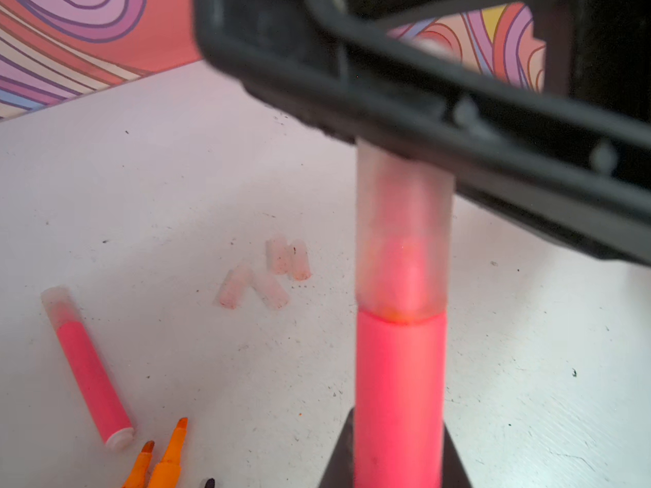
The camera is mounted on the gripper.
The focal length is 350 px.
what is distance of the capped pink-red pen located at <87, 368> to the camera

Around 28.0 cm.

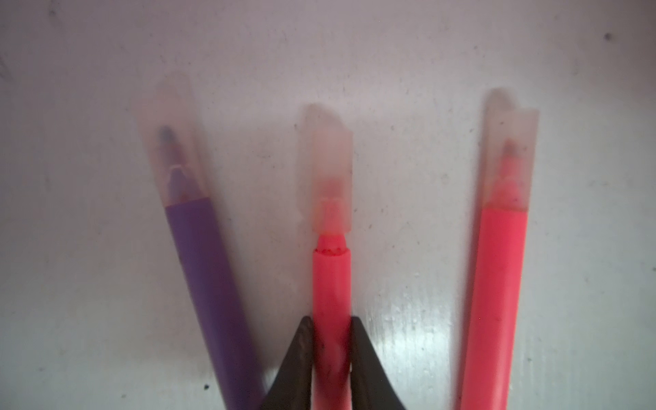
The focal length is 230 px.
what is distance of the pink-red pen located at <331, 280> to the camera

Around 8.5 cm.

